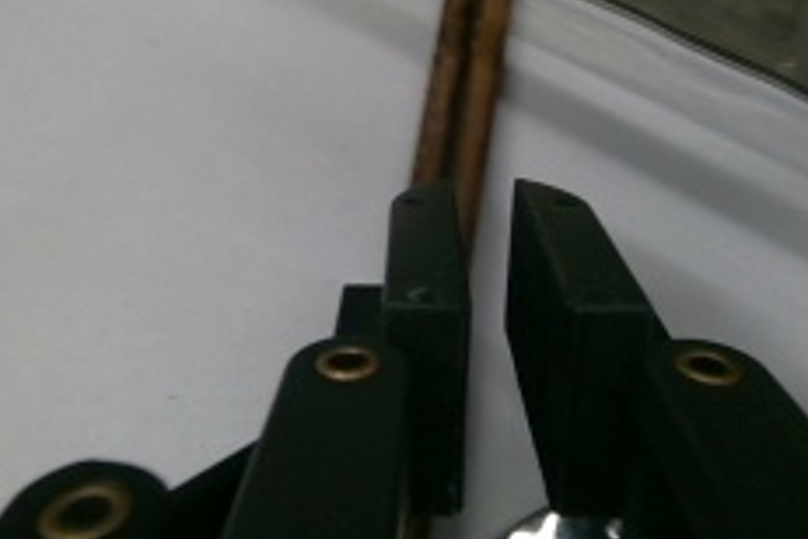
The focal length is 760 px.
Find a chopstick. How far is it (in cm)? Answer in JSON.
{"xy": [452, 134], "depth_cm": 14.4}
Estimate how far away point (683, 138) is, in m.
0.142
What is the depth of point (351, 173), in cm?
14.5
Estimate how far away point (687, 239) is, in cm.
13.2
